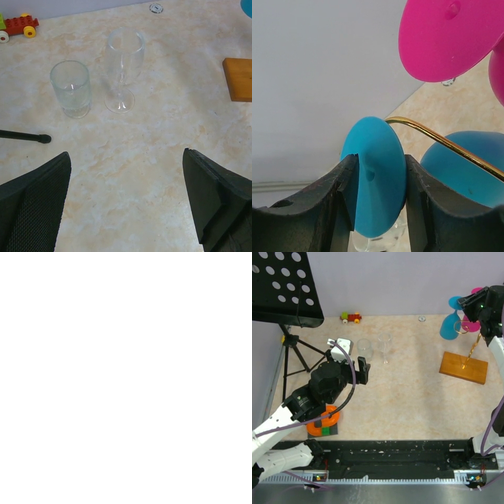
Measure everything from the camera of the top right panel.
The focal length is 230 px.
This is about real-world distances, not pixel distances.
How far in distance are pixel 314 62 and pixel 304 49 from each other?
0.035m

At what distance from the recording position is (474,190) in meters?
0.176

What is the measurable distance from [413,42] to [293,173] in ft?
2.873

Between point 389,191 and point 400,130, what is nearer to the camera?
point 389,191

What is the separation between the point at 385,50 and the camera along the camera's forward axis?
0.458 meters

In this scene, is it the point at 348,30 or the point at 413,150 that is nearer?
the point at 348,30

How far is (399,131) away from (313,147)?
29.9cm

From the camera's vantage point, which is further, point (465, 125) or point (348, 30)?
point (465, 125)

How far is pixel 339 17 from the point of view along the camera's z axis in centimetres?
37.2

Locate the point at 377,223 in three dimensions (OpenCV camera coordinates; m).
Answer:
(0.000, 0.055, 0.127)

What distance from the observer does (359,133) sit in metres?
0.151

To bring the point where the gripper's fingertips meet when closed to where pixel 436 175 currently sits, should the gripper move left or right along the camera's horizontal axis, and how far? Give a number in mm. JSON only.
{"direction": "right", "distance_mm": 46}

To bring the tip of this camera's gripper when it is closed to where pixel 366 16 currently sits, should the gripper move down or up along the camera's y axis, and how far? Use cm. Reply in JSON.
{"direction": "up", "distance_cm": 20.6}

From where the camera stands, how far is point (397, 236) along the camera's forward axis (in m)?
0.579

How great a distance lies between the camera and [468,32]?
9.5 cm

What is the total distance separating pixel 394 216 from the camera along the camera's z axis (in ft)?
0.388

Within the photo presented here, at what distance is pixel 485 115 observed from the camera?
43.5 cm

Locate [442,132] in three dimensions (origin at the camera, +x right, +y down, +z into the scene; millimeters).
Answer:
(147, 16, 512)

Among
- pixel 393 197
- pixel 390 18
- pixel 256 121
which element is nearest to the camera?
pixel 393 197

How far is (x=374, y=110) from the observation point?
0.638 meters

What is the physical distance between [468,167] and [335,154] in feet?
2.266

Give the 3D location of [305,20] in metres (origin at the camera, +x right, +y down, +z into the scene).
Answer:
(-0.115, -0.168, 0.366)

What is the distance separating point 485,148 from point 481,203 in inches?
1.80

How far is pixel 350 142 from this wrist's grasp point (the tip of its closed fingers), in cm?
2.4

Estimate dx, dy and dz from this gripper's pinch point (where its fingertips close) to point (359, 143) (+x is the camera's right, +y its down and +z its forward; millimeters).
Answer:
(-13, -10, 1)

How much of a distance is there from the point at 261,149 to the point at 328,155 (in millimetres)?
224

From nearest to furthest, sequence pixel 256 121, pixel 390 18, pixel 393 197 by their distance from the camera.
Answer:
pixel 393 197
pixel 390 18
pixel 256 121
